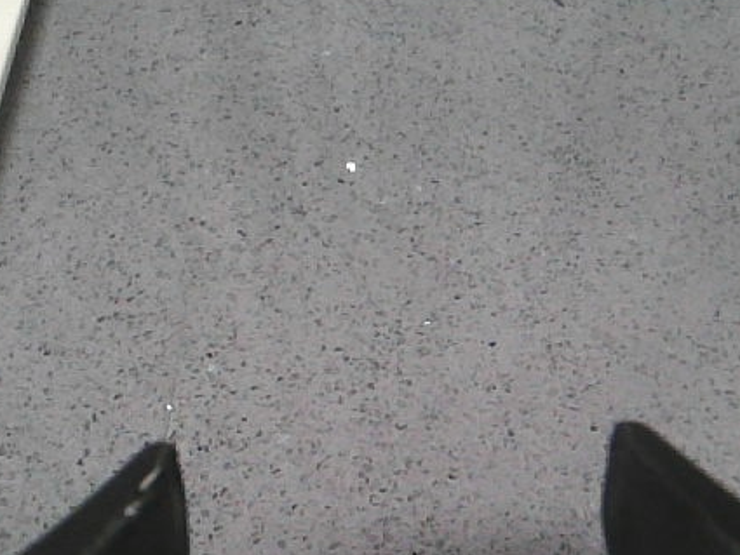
Between the surface at 598,526 and the surface at 450,272, how far is it? (Unit: cm) Use a full sentence.
Answer: The actual distance between the surface at 450,272 and the surface at 598,526 is close to 11.2 cm.
The surface at 155,40 or the surface at 450,272: which one is farther away from the camera? Use a full sentence.
Answer: As for the surface at 155,40 and the surface at 450,272, the farther away is the surface at 155,40.
In this picture, how far from the camera is the surface at 161,272? (Unit: cm) Tell me briefly.
Answer: The scene depth at the surface at 161,272 is 34.6 cm.
How far does the surface at 331,423 sit from the surface at 155,40? (Unit: cm) Reply in plain English.
Answer: Straight-line distance, the surface at 155,40 to the surface at 331,423: 22.0 cm.
From this vantage point, how far off is the surface at 491,383? (Unit: cm) Use a full sentence.
Answer: Along the camera's viewing axis, the surface at 491,383 is 32.0 cm out.
What's the camera's distance to the surface at 331,423? (Unit: cm) Use a full sentence.
Answer: In this image, the depth of the surface at 331,423 is roughly 31.1 cm.
Are the camera and the surface at 376,367 less than 16 cm apart? Write 1 for yes and 0 for no.
Answer: 0
